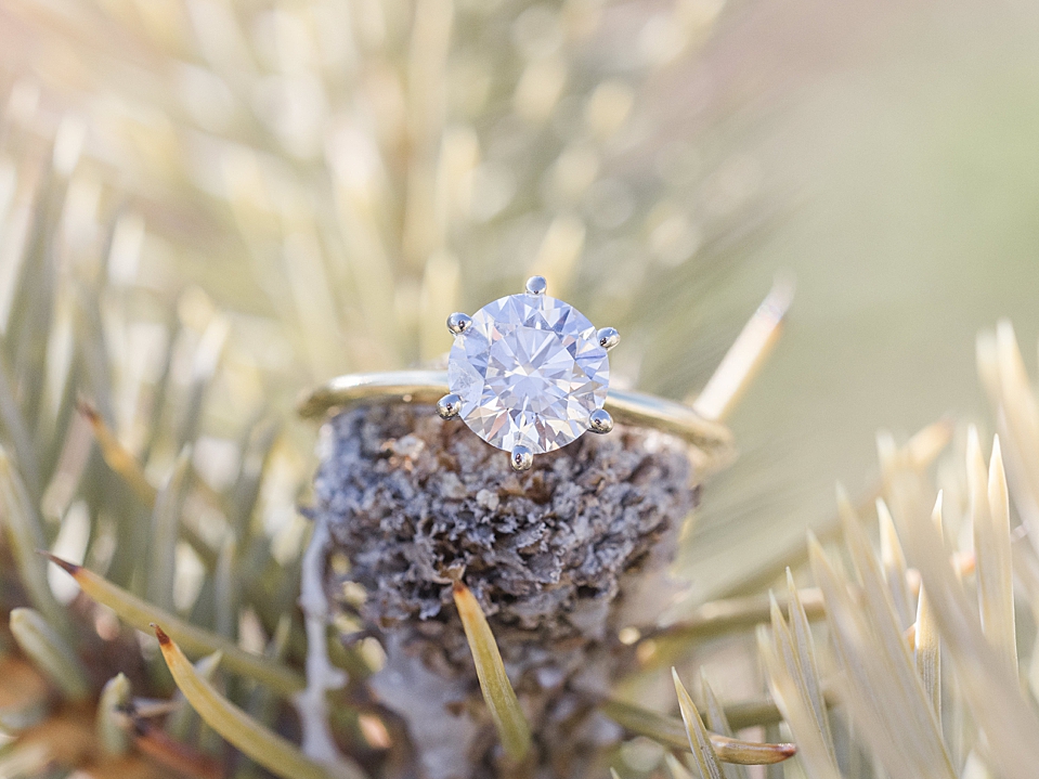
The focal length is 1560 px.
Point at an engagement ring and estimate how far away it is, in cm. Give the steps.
Position in the image: (527, 381)
Edge pixels: (312, 391), (725, 427)
Size in pixels = sqrt((725 - 312)^2 + (427 - 391)^2) = 415 px
True size ≈ 1.8 cm
Distance = focal length * true size / size in pixels = 1560 * 1.8 / 415 = 6.8 cm
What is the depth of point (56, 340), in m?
0.082
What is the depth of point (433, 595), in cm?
6.6
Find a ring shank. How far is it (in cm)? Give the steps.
Position in the image: (436, 389)
Edge pixels: (312, 389), (731, 435)
Size in pixels = sqrt((731 - 312)^2 + (435 - 389)^2) = 422 px
True size ≈ 1.9 cm
Distance = focal length * true size / size in pixels = 1560 * 1.9 / 422 = 7.0 cm
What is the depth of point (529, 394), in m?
0.066
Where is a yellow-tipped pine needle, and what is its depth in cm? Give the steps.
Position in the image: (179, 630)
Edge pixels: (46, 558), (302, 688)
Size in pixels = sqrt((302 - 46)^2 + (688 - 558)^2) = 287 px
True size ≈ 1.2 cm
Distance = focal length * true size / size in pixels = 1560 * 1.2 / 287 = 6.5 cm
